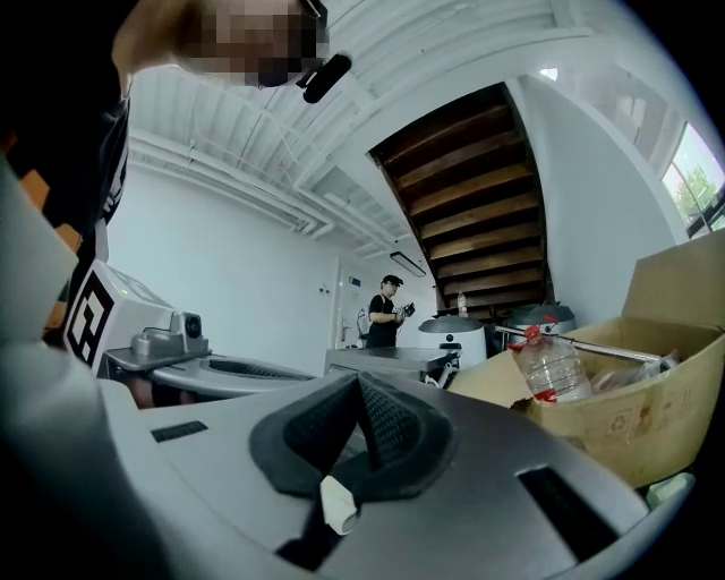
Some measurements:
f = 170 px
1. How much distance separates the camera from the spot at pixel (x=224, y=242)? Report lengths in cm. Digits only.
157.5
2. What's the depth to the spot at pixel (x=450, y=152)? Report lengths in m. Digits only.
1.138
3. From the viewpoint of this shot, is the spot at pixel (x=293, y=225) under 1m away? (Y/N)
N.
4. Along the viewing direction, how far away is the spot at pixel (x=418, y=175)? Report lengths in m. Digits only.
1.334
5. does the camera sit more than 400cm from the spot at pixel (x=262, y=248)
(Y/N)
N.
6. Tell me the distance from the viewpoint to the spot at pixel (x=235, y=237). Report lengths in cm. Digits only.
165.9
